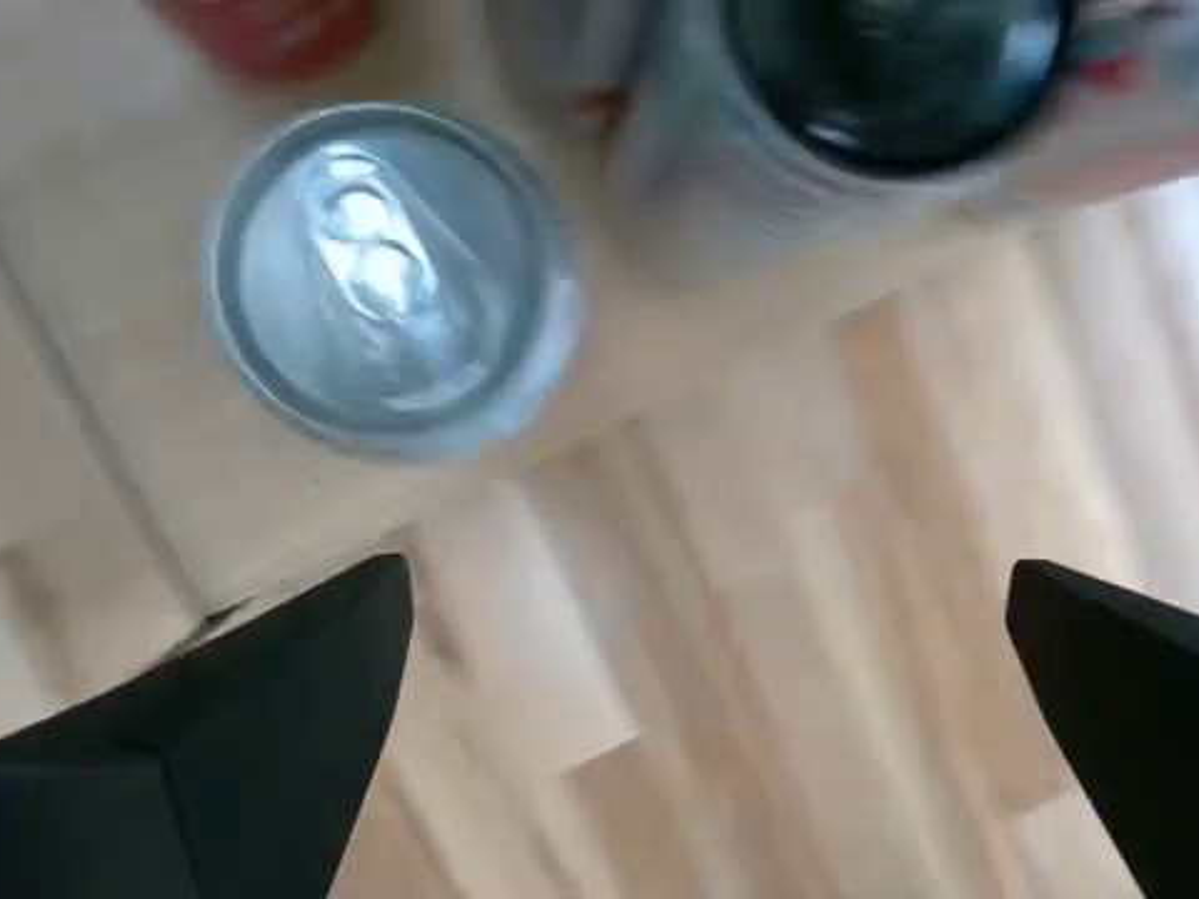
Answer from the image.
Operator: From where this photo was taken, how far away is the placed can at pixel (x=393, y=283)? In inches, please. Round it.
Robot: 5 inches
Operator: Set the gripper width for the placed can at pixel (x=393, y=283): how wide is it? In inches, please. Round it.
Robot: 2 inches
